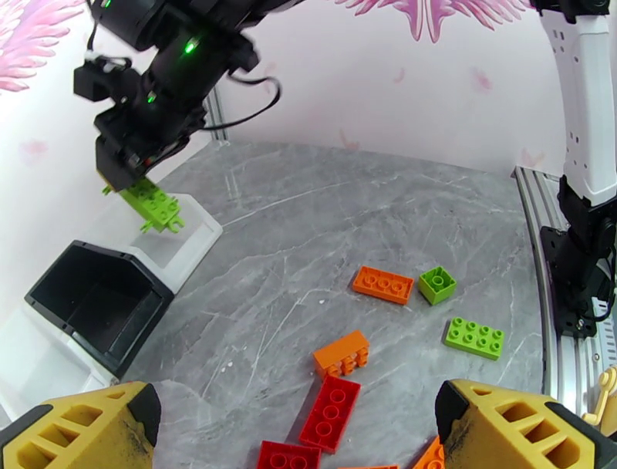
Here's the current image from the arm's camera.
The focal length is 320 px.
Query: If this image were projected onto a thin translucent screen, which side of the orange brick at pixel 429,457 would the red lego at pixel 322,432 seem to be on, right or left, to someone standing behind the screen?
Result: right
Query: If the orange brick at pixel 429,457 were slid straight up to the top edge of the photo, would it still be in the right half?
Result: yes
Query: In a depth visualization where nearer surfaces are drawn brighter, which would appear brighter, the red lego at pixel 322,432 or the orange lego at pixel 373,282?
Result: the red lego
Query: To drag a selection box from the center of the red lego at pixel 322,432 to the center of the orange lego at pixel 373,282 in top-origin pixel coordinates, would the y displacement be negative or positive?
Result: negative
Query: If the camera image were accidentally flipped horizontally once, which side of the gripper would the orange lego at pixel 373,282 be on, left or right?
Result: left
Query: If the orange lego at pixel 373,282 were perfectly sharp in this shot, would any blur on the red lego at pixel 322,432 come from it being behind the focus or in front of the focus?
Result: in front of the focus
